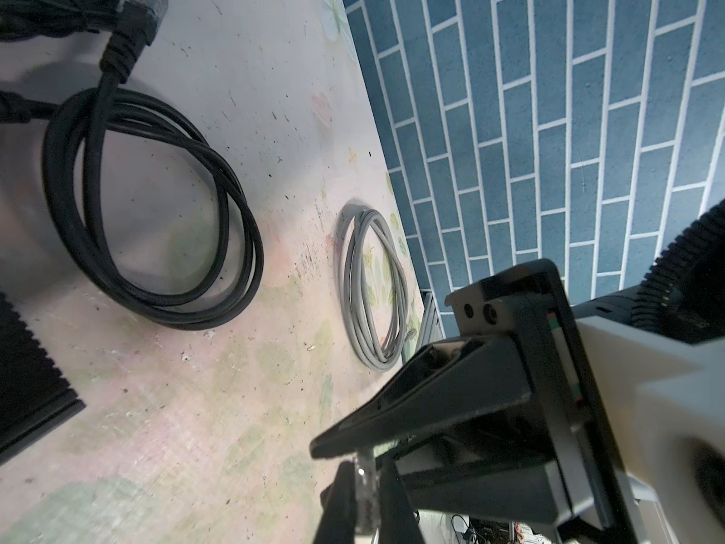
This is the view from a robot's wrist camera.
- camera to pixel (36, 125) longer than camera to pixel (146, 164)? Yes or no?
- no
- camera to pixel (268, 89) longer than camera to pixel (564, 123)? Yes or no?
- no
- camera to pixel (198, 31) longer than camera to pixel (113, 417)? Yes or no?
- yes
- I'm wondering how far pixel (146, 164) is from pixel (36, 125).
- Close to 3.9 cm.
- What's the depth of pixel (211, 99) in this frame?
- Approximately 20.2 cm.
